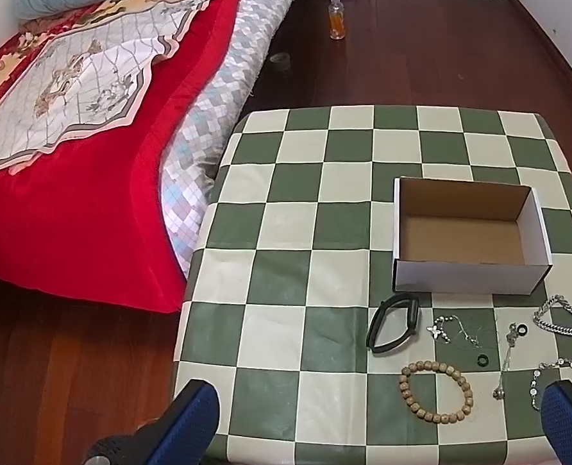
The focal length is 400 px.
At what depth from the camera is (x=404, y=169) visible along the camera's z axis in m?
0.564

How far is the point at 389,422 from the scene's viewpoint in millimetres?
365

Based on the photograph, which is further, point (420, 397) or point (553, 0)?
point (553, 0)

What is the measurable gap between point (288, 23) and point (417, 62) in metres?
0.795

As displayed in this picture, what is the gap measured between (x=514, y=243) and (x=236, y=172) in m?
0.427

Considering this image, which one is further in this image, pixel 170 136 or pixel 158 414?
pixel 158 414

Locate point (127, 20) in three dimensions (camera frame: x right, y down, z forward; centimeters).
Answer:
(-59.6, -73.8, 116.6)

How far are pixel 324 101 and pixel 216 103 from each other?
30.47 inches

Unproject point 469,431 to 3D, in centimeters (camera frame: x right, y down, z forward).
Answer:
(18.3, 20.8, 33.8)

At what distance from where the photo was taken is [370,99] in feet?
4.602

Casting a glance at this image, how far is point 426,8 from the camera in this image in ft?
6.172

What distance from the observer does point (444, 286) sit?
428mm

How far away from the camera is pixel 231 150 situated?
2.157 feet

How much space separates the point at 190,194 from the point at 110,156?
6.73 inches

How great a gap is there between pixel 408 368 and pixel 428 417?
2.32 inches

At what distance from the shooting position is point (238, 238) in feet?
1.788

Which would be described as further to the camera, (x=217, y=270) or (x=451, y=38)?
(x=451, y=38)

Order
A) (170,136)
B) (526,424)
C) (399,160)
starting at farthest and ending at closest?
1. (170,136)
2. (399,160)
3. (526,424)

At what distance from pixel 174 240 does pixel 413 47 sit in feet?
4.884

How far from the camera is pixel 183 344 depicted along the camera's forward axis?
18.34 inches

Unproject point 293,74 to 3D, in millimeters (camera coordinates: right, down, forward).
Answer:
(6, -672, 1587)

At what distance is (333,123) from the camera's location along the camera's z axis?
2.147ft

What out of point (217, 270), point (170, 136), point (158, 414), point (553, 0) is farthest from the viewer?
point (553, 0)
